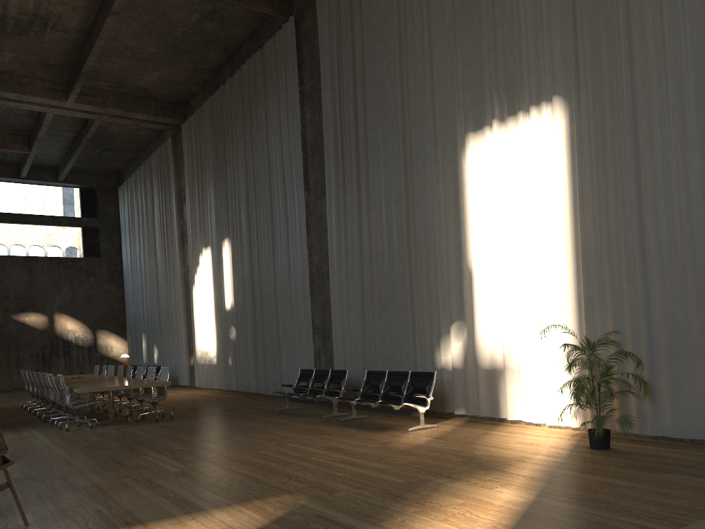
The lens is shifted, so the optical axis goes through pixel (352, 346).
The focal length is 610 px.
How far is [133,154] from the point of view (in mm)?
24681

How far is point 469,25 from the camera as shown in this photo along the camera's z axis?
9173 mm

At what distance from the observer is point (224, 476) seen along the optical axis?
6.40 metres

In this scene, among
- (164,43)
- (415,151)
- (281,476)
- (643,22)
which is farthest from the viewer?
(164,43)

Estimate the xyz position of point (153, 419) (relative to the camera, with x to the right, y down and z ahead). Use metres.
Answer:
(-3.96, 1.45, 12.05)

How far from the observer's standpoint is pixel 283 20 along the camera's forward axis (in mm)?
14209

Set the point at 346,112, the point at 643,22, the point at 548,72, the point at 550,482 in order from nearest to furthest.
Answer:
the point at 550,482 → the point at 643,22 → the point at 548,72 → the point at 346,112

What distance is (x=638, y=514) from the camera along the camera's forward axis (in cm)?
441

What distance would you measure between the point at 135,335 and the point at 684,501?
79.6ft

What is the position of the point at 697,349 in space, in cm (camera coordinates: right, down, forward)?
(379, 4, 664)

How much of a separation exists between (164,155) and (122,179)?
263 inches

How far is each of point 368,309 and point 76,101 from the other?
12501mm

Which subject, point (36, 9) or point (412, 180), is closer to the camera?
point (412, 180)

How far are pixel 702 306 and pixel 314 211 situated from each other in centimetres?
874

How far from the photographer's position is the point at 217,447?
27.2ft

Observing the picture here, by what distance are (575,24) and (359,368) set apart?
6871 millimetres

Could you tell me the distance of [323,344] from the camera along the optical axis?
13476 millimetres

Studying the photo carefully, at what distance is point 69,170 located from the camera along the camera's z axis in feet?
80.6

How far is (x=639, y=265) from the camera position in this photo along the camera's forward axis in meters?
7.10

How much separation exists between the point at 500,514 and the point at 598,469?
1810mm

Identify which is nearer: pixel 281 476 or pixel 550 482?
pixel 550 482

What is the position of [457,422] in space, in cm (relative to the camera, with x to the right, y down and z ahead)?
(164, 119, 944)

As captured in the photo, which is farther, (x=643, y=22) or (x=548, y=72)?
(x=548, y=72)
